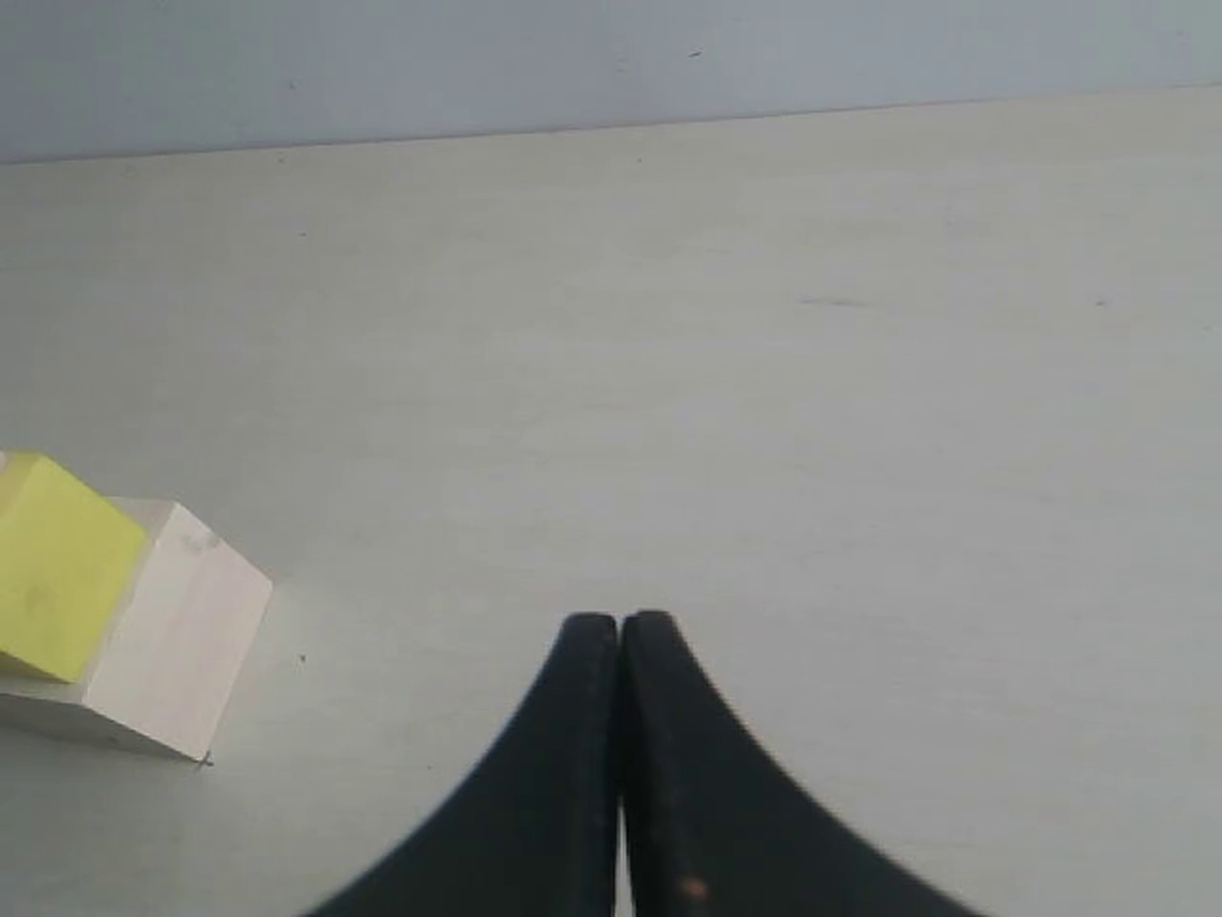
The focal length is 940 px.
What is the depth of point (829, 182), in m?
0.513
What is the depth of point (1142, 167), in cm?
47.7
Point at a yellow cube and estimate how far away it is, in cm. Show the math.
Location: (69, 549)
Endpoints: (72, 476), (72, 679)
Span in the image = 679 - 476 = 203 px
Physical span ≈ 7.0 cm
Depth = focal length × physical span / span in the image = 940 × 7.0 / 203 = 32.4 cm
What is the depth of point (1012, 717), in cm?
34.4
